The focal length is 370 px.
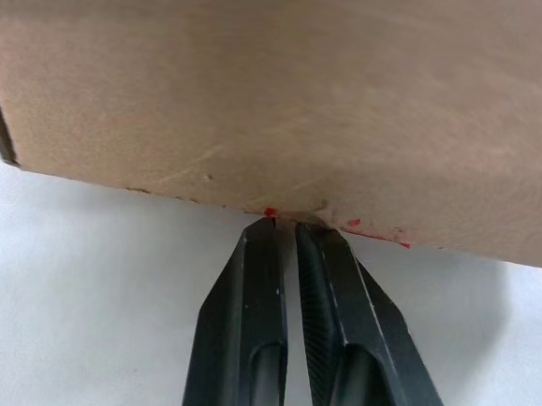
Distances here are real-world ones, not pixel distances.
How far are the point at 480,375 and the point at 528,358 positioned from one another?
16mm

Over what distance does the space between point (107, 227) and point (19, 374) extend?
0.041 m

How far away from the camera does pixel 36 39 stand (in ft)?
0.167

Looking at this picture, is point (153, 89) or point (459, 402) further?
point (459, 402)

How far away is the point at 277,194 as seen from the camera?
73mm

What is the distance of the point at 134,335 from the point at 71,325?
16 mm

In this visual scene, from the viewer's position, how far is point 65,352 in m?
0.090

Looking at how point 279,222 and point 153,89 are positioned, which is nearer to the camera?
point 153,89

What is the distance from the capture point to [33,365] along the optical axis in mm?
88

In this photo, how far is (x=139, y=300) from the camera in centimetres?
9.6

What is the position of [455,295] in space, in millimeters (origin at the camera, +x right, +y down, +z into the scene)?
(53, 26, 107)

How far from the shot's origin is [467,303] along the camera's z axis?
0.353 ft

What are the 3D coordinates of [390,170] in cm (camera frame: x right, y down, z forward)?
(2.0, -0.5, 6.2)

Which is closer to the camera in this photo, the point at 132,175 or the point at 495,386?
the point at 132,175

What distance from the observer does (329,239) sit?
78 mm

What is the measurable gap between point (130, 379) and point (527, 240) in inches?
3.70

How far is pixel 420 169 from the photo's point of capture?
0.061 m

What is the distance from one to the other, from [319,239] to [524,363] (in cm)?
7.7

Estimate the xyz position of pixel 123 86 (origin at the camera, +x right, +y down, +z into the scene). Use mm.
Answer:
(-22, -17, 54)

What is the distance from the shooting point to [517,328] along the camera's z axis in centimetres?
10.9

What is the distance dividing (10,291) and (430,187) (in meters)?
0.102
